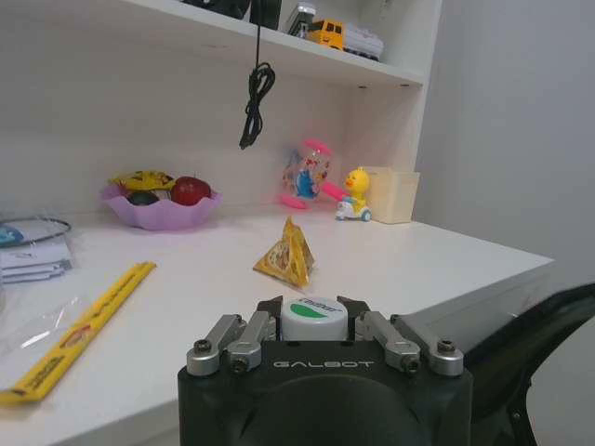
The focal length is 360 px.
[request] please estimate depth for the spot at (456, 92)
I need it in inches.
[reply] 43.7 in
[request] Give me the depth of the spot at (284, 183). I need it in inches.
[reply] 37.8 in
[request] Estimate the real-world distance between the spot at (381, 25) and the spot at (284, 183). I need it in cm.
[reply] 48.3 cm
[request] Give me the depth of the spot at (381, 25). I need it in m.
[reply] 0.938 m
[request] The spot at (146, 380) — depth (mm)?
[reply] 263 mm
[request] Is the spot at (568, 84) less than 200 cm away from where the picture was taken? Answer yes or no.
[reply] yes
